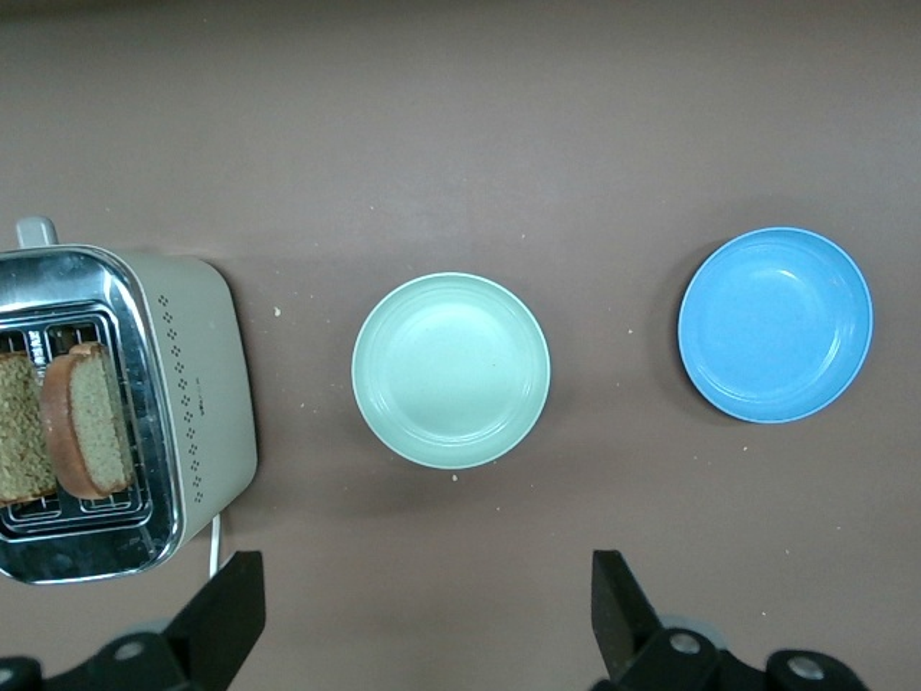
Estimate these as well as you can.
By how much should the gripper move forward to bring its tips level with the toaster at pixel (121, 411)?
roughly 237 millimeters

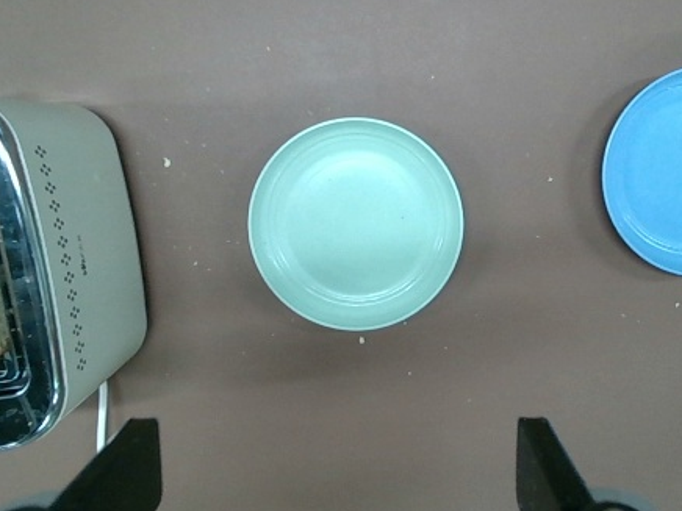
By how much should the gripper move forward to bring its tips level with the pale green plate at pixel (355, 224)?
roughly 417 millimeters

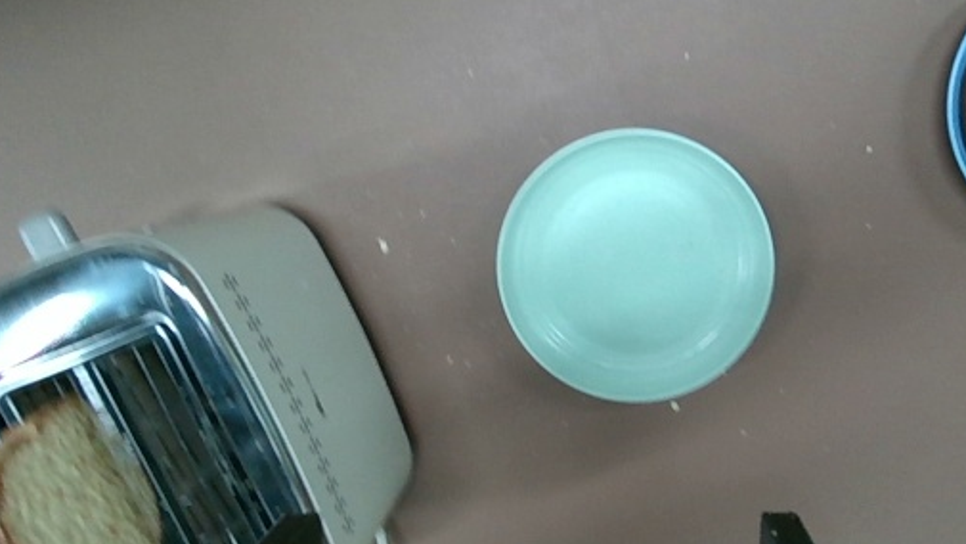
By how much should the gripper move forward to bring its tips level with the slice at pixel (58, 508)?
roughly 209 millimeters

